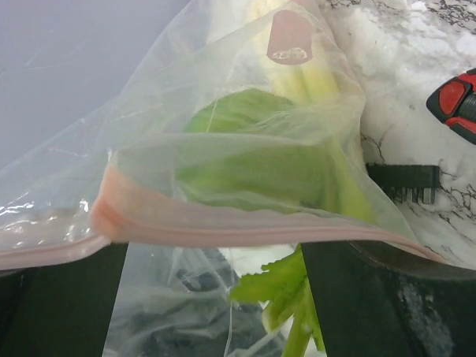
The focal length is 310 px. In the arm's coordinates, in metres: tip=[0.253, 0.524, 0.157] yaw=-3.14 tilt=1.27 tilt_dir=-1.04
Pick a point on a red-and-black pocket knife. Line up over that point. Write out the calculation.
Red-and-black pocket knife: at (457, 105)
Going straight down, the gripper lands at: (379, 204)
Error right in the picture ~ 0.060 m
Error up in the picture ~ 0.054 m
Picture right, in the arm's axes = (cos(yaw), sin(yaw)) = (cos(-3.14), sin(-3.14)) = (-1.000, -0.002)
Picture up, in the arm's axes = (-sin(yaw), cos(yaw)) = (0.002, -1.000)
Move = error right * picture right + error up * picture up = 0.060 * (-1.000, -0.002) + 0.054 * (0.002, -1.000) = (-0.060, -0.054) m
Goal = tip + move = (0.253, 0.524) + (-0.060, -0.054) = (0.193, 0.470) m
Length of the move = sqrt((-0.060)**2 + (-0.054)**2) = 0.081 m
Lined up before moving (within 0.02 m)? 0.081 >= 0.02, so no
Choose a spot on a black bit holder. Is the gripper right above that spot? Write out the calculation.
Black bit holder: at (401, 182)
Going straight down, the gripper lands at: (379, 204)
Error right in the picture ~ 0.021 m
Error up in the picture ~ 0.015 m
Picture right, in the arm's axes = (cos(yaw), sin(yaw)) = (cos(-3.14), sin(-3.14)) = (-1.000, -0.002)
Picture up, in the arm's axes = (-sin(yaw), cos(yaw)) = (0.002, -1.000)
Move = error right * picture right + error up * picture up = 0.021 * (-1.000, -0.002) + 0.015 * (0.002, -1.000) = (-0.021, -0.015) m
Goal = tip + move = (0.253, 0.524) + (-0.021, -0.015) = (0.232, 0.509) m
Length of the move = sqrt((-0.021)**2 + (-0.015)**2) = 0.026 m
Lined up (within 0.02 m)? 0.026 >= 0.02, so no
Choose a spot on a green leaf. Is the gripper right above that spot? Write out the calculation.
Green leaf: at (289, 288)
Going straight down, the gripper lands at: (379, 204)
Error right in the picture ~ -0.017 m
Error up in the picture ~ -0.051 m
Picture right, in the arm's axes = (cos(yaw), sin(yaw)) = (cos(-3.14), sin(-3.14)) = (-1.000, -0.002)
Picture up, in the arm's axes = (-sin(yaw), cos(yaw)) = (0.002, -1.000)
Move = error right * picture right + error up * picture up = -0.017 * (-1.000, -0.002) + (-0.051) * (0.002, -1.000) = (0.017, 0.051) m
Goal = tip + move = (0.253, 0.524) + (0.017, 0.051) = (0.270, 0.575) m
Length of the move = sqrt(0.017**2 + 0.051**2) = 0.054 m
Lined up (within 0.02 m)? 0.054 >= 0.02, so no
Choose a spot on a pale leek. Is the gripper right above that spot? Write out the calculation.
Pale leek: at (318, 89)
Going straight down, the gripper lands at: (379, 204)
Error right in the picture ~ -0.019 m
Error up in the picture ~ 0.084 m
Picture right, in the arm's axes = (cos(yaw), sin(yaw)) = (cos(-3.14), sin(-3.14)) = (-1.000, -0.002)
Picture up, in the arm's axes = (-sin(yaw), cos(yaw)) = (0.002, -1.000)
Move = error right * picture right + error up * picture up = -0.019 * (-1.000, -0.002) + 0.084 * (0.002, -1.000) = (0.019, -0.084) m
Goal = tip + move = (0.253, 0.524) + (0.019, -0.084) = (0.272, 0.440) m
Length of the move = sqrt(0.019**2 + (-0.084)**2) = 0.086 m
Lined up (within 0.02 m)? 0.086 >= 0.02, so no
